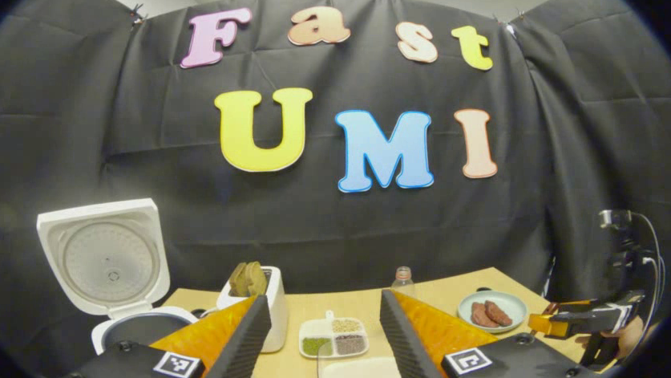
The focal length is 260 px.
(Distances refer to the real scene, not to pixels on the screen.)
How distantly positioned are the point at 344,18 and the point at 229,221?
3.450 feet

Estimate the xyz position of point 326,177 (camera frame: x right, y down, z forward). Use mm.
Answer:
(-31, -45, 903)

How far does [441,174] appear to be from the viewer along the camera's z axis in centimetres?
92.5

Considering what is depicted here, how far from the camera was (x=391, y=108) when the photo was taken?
90.3 cm

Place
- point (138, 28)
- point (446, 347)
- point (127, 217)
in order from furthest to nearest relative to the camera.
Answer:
point (138, 28) → point (127, 217) → point (446, 347)

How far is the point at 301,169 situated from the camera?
0.90m

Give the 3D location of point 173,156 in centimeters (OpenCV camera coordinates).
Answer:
(-60.7, -14.1, 81.6)

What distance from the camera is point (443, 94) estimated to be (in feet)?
2.96

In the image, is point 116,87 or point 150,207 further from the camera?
point 116,87

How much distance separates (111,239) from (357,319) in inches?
26.17

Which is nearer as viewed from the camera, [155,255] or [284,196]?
[155,255]

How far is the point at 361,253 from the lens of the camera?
93.3 centimetres

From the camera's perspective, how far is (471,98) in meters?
0.91

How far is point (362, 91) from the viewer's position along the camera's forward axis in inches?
35.22

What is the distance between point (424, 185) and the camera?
36.39 inches

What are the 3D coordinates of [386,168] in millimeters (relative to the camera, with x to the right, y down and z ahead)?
(188, -82, 916)

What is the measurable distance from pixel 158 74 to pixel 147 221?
83.4 cm

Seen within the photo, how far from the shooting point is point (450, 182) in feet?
3.04

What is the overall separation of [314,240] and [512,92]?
1.13 m

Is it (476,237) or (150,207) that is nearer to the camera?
(150,207)

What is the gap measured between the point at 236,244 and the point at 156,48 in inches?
41.74

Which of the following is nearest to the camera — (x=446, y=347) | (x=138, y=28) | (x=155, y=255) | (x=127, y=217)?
(x=446, y=347)

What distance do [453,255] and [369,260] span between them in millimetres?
359
